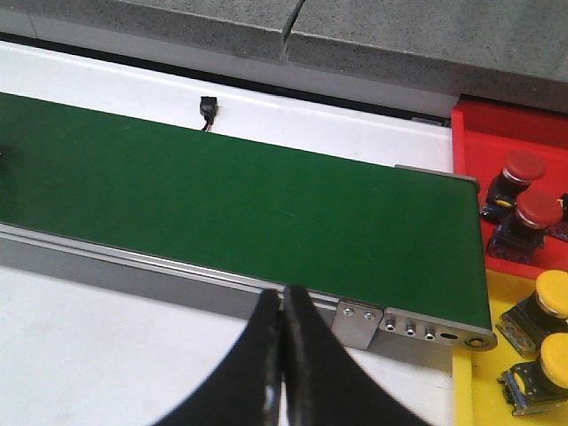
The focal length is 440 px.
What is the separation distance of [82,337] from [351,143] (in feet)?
1.168

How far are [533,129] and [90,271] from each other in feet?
1.710

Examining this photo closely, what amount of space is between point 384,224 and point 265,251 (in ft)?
0.341

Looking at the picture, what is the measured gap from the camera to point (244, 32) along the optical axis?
525 millimetres

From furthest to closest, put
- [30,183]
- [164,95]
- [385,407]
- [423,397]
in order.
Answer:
[164,95], [30,183], [423,397], [385,407]

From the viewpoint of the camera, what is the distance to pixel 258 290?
332mm

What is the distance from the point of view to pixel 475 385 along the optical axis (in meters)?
0.354

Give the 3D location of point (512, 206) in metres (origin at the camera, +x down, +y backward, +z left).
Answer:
(0.003, -0.428, -0.225)

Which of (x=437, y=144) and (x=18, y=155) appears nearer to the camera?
(x=18, y=155)

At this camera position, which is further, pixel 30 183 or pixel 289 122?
pixel 289 122

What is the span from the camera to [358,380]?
7.2 centimetres

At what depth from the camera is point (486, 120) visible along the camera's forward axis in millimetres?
546

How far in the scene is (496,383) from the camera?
35.6 centimetres

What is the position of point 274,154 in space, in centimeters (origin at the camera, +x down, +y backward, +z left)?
(-4.5, -41.4, 0.6)

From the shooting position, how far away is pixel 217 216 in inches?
14.25

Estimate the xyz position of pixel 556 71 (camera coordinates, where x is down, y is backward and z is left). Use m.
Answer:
(-0.147, -0.494, -0.309)

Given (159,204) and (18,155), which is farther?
(18,155)

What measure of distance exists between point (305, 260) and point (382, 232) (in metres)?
0.072

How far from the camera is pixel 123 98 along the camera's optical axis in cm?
56.9

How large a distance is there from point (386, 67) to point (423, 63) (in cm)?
4.2

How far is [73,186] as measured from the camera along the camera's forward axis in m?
0.375

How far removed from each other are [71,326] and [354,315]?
0.771 ft

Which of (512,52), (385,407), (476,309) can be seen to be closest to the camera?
(385,407)
